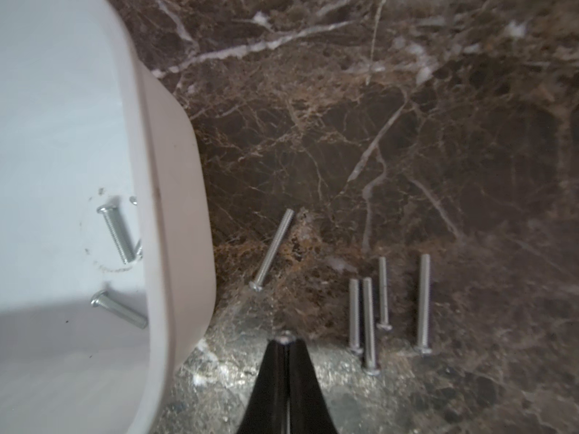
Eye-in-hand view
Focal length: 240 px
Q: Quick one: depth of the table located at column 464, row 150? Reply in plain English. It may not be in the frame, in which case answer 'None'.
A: The distance between the lens and the table located at column 464, row 150 is 12.1 centimeters.
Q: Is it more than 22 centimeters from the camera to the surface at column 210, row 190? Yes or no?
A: no
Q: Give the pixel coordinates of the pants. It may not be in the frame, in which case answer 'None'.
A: None
